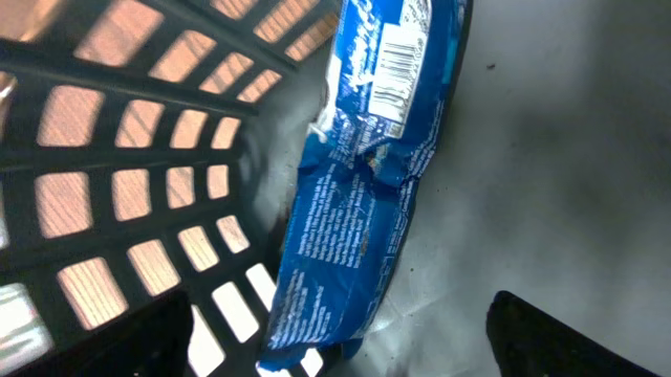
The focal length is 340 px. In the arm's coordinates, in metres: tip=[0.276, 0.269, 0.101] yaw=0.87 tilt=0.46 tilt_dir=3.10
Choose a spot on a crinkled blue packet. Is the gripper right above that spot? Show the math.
Crinkled blue packet: at (396, 40)
Going straight down, the gripper lands at: (373, 254)
Gap right in the picture ≈ 0.010 m
Gap up in the picture ≈ 0.086 m
Picture right, in the arm's axes = (cos(yaw), sin(yaw)) = (cos(0.87), sin(0.87)) = (0.645, 0.764)
Picture up, in the arm's axes = (-sin(yaw), cos(yaw)) = (-0.764, 0.645)
Move = gap right · picture right + gap up · picture up = 0.010 · (0.645, 0.764) + 0.086 · (-0.764, 0.645) = (-0.059, 0.063) m
New position = tip + move = (0.276, 0.269) + (-0.059, 0.063) = (0.217, 0.332) m
Distance to move = √((-0.059)² + 0.063²) = 0.086 m
Lined up (within 0.02 m)? 0.086 ≥ 0.02, so no
